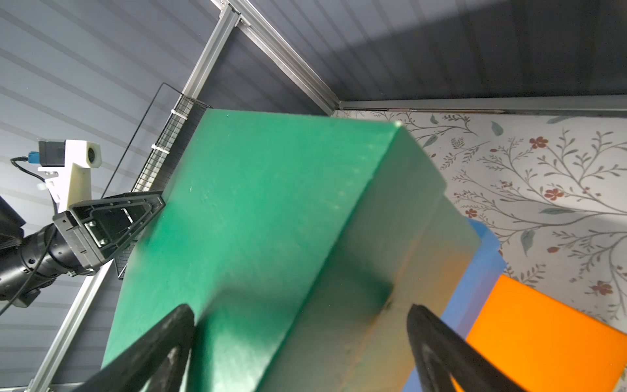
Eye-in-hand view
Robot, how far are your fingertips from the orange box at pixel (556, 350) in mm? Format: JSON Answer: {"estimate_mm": 220}
